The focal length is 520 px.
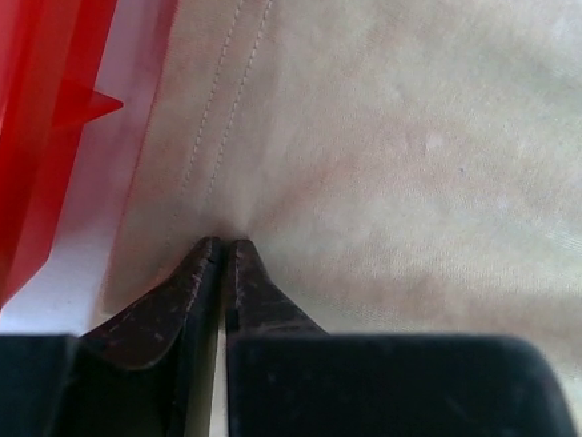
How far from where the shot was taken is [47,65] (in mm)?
72

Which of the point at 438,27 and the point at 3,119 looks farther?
the point at 438,27

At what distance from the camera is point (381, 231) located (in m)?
0.14

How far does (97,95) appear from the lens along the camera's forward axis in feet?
0.43

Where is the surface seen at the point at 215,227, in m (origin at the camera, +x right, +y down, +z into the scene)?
(-0.021, 0.002, 0.146)

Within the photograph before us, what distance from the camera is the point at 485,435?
0.107 feet

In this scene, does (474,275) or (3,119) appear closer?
(3,119)

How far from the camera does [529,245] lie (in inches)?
5.71

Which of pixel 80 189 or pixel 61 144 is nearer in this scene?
pixel 61 144

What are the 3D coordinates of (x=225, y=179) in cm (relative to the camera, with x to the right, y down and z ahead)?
(-1.8, -1.1, 14.2)

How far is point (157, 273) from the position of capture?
152mm

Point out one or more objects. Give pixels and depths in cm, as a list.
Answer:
- tan t-shirt [401, 108]: 13.7 cm

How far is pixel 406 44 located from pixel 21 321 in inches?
5.53

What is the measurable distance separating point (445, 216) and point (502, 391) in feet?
0.37

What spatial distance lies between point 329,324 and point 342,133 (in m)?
0.06

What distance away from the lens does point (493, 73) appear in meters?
0.13

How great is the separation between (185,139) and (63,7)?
6.8cm

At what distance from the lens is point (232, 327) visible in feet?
0.29
